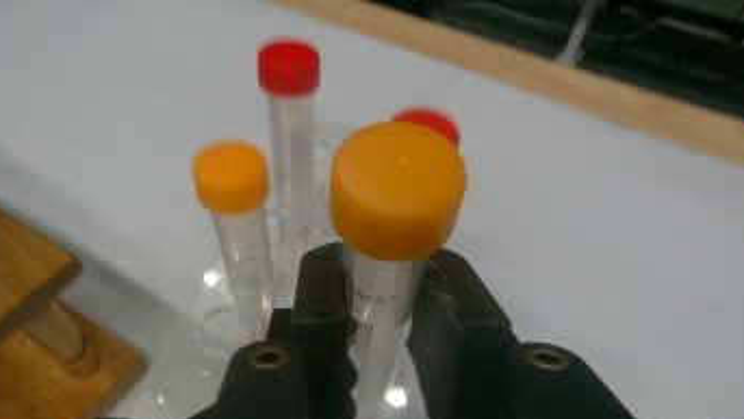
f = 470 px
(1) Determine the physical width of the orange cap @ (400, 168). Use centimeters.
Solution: 1.6
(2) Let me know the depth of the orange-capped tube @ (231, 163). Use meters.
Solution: 0.129
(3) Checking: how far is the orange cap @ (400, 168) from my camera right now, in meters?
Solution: 0.057
